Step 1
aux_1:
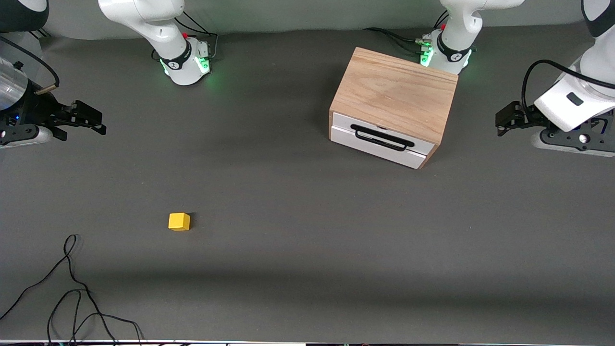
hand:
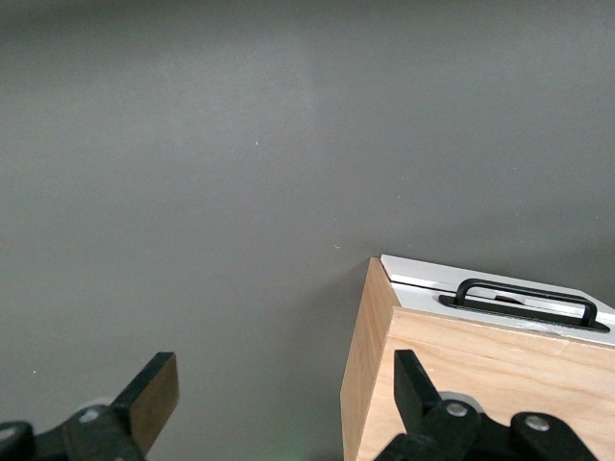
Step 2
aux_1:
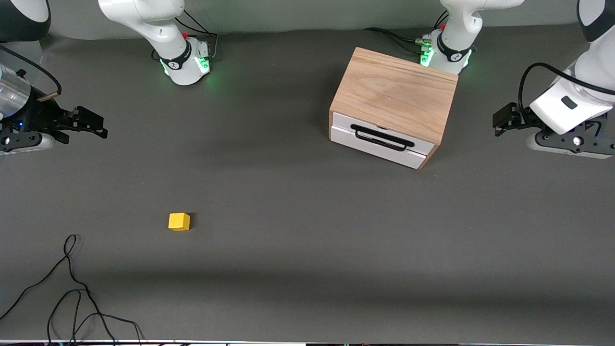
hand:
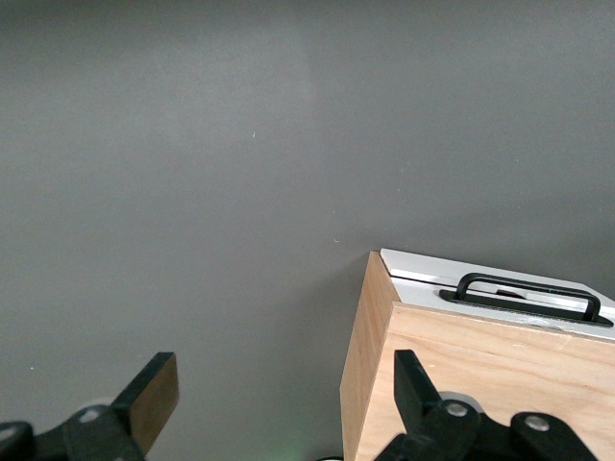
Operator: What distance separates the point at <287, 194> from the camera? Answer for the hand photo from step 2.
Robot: 579 millimeters
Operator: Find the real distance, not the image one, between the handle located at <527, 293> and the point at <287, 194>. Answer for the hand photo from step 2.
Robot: 355 millimeters
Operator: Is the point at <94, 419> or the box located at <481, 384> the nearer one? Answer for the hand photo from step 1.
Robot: the point at <94, 419>
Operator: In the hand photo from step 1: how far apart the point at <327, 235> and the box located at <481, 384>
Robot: 298 millimeters
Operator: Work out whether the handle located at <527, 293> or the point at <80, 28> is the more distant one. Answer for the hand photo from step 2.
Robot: the point at <80, 28>
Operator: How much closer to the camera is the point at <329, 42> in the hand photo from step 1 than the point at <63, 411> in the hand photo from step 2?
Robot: 149 millimeters
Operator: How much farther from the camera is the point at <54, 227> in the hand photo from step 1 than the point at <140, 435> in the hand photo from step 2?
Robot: 495 millimeters
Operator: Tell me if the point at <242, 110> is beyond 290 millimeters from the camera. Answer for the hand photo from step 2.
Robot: yes
